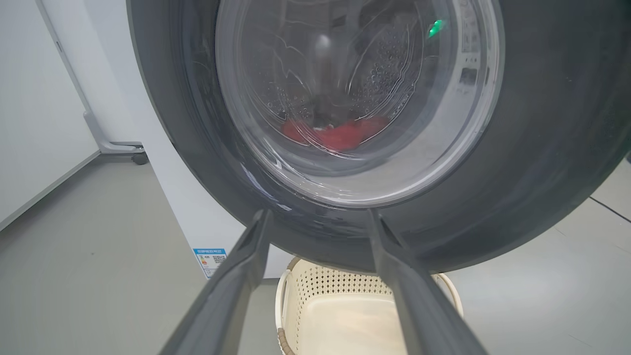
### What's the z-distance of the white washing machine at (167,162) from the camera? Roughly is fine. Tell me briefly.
14 inches.

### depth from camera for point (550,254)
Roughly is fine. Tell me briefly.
I'd estimate 25 inches.

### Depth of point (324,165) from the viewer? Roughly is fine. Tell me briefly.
Looks like 15 inches.

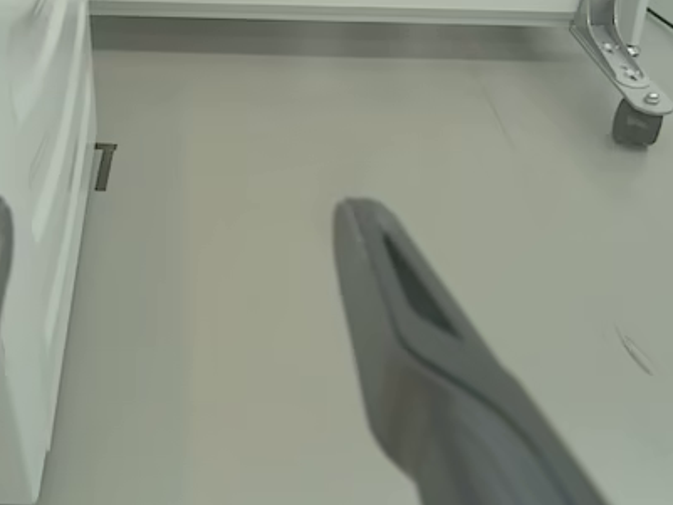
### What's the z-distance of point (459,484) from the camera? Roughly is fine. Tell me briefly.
3 inches.

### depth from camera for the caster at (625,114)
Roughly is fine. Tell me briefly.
I'd estimate 37 inches.

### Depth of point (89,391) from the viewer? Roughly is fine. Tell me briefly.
Looks like 24 inches.

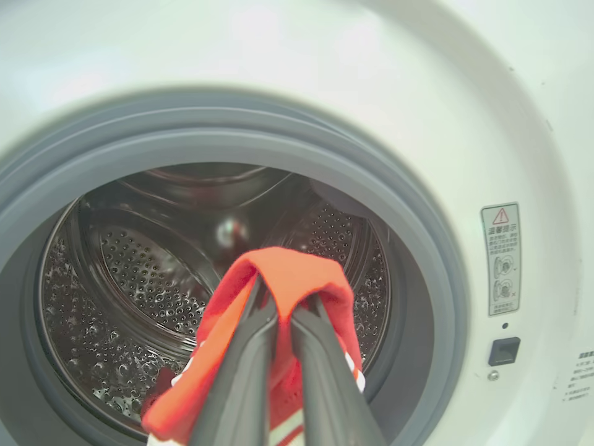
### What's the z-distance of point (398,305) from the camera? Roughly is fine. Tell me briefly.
8 inches.

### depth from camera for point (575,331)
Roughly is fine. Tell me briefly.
I'd estimate 7 inches.

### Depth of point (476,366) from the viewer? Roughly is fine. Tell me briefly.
Looks like 7 inches.

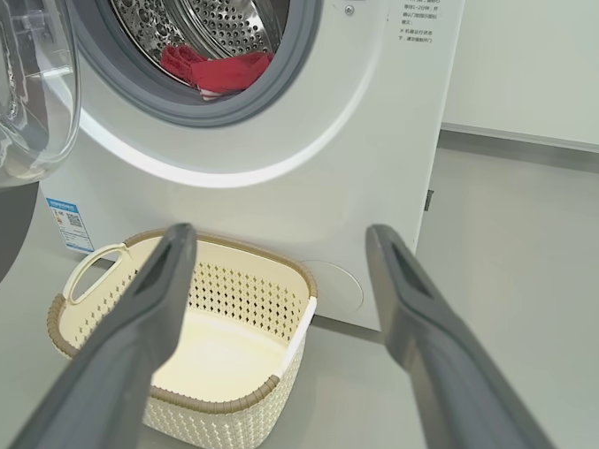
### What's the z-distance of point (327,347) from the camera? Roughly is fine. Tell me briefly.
25 inches.

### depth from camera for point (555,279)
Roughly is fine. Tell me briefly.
I'd estimate 30 inches.

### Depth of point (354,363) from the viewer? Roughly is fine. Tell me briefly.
Looks like 24 inches.

